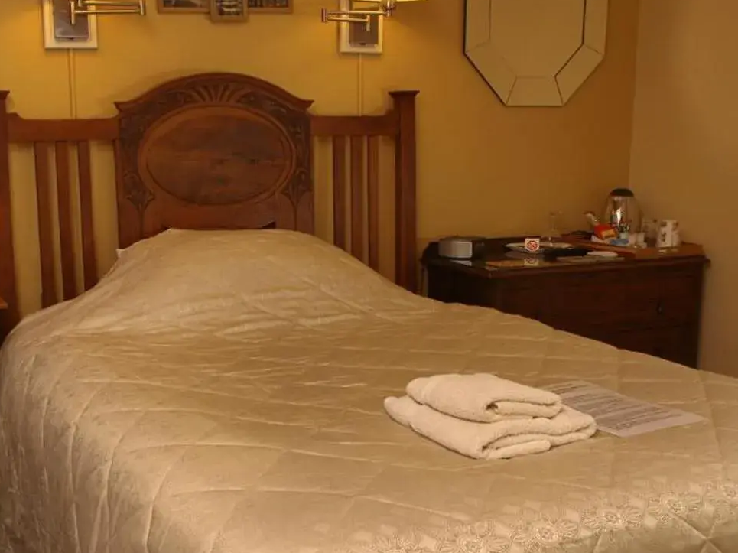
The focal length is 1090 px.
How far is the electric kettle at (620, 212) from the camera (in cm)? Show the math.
Endpoints: (622, 187), (623, 237)
Physical span ≈ 18.2 cm
Apparent span = √((623 − 622)² + (237 − 187)²) = 50 px
Depth = focal length × physical span ÷ apparent span = 1090 × 18.2 ÷ 50 = 396.8 cm
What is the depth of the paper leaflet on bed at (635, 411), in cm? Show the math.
Endpoints: (554, 385), (691, 424)
Physical span ≈ 27.8 cm
Apparent span = √((691 − 554)² + (424 − 385)²) = 142 px
Depth = focal length × physical span ÷ apparent span = 1090 × 27.8 ÷ 142 = 213.4 cm
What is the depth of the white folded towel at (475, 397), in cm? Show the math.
Endpoints: (407, 395), (559, 396)
Physical span ≈ 27.8 cm
Apparent span = √((559 − 407)² + (396 − 395)²) = 152 px
Depth = focal length × physical span ÷ apparent span = 1090 × 27.8 ÷ 152 = 199.4 cm
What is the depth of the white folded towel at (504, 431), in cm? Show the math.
Endpoints: (386, 412), (597, 430)
Physical span ≈ 37.4 cm
Apparent span = √((597 − 386)² + (430 − 412)²) = 212 px
Depth = focal length × physical span ÷ apparent span = 1090 × 37.4 ÷ 212 = 192.3 cm
